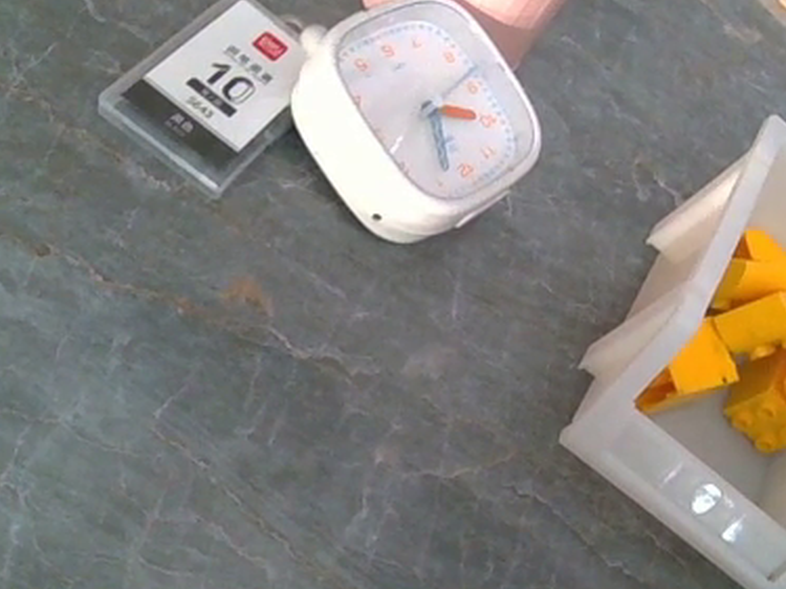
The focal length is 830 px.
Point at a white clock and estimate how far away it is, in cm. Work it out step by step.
Position in the image: (418, 122)
Opposite edges: (352, 17), (475, 214)
Size in pixels = sqrt((475 - 352)^2 + (214 - 17)^2) = 232 px
Real size: about 9.1 cm
Distance from the camera = focal length * real size / size in pixels = 830 * 9.1 / 232 = 32.6 cm
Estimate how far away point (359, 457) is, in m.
0.309
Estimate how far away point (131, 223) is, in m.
0.303
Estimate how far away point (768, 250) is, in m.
0.408
